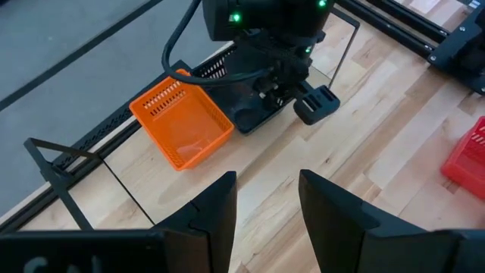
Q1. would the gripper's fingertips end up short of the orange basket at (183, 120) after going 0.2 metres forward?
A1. Yep

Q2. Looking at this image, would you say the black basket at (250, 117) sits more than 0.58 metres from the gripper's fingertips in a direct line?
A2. Nope

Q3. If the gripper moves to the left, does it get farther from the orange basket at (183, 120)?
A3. Nope

